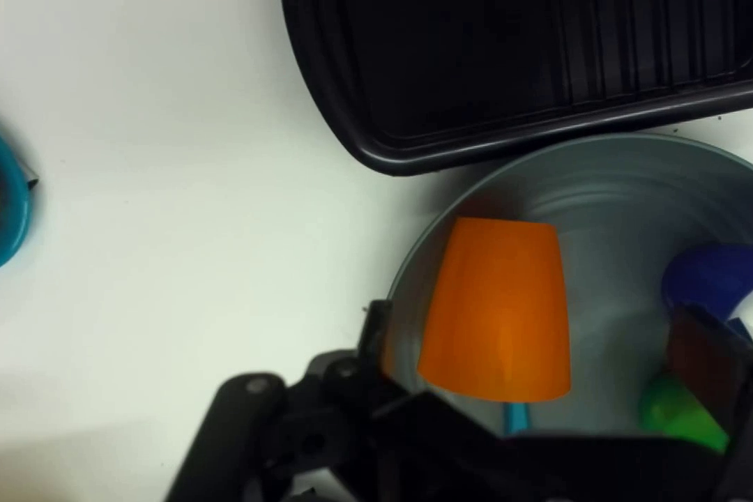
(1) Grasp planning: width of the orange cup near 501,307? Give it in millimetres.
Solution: 66 millimetres.
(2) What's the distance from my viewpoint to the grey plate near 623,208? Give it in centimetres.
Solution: 27.9 centimetres.
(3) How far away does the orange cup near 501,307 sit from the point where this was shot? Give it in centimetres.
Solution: 23.0 centimetres.
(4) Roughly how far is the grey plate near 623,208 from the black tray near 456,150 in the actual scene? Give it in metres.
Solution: 0.101 metres.
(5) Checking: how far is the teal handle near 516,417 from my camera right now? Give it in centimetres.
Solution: 31.7 centimetres.
